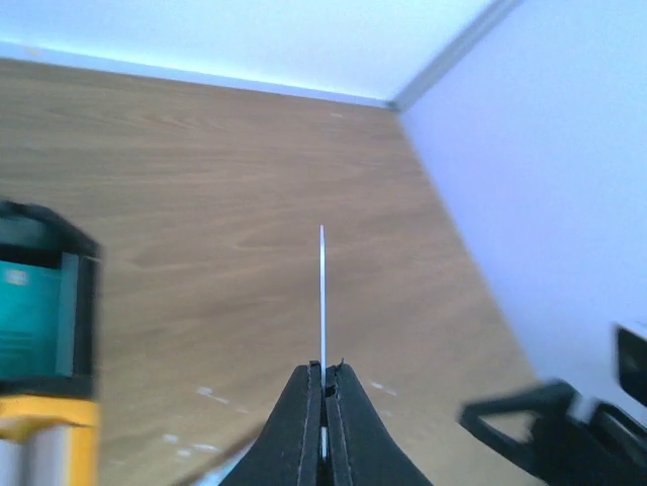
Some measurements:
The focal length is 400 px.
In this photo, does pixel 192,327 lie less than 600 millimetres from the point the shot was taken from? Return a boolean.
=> True
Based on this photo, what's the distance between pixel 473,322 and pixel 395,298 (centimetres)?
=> Roughly 17.2 centimetres.
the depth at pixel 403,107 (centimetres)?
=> Roughly 81.8 centimetres.
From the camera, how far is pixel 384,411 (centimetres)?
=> Roughly 45.2 centimetres.
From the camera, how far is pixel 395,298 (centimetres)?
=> Roughly 54.9 centimetres.
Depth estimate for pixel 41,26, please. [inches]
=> Roughly 15.0 inches.
